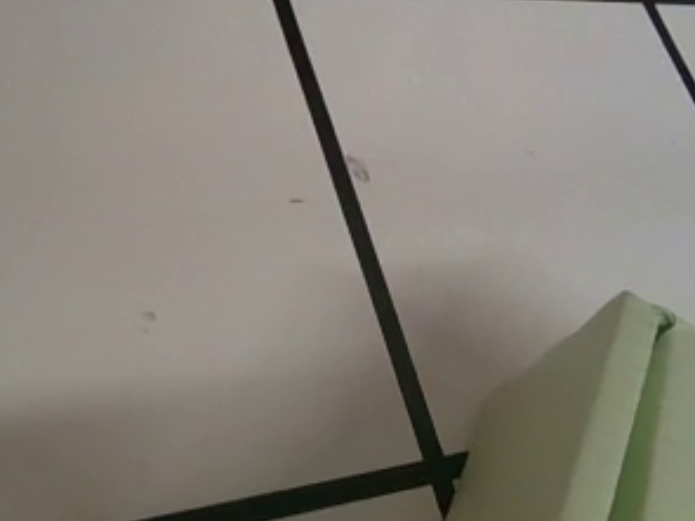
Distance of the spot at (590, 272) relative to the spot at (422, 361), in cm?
4.5 centimeters
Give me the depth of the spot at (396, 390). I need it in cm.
15.3 centimeters
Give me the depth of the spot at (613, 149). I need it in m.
0.202 meters
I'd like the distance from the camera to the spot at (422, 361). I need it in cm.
15.8 centimeters
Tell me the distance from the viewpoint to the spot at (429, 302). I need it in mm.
164 millimeters
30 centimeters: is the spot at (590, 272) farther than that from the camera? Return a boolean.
false
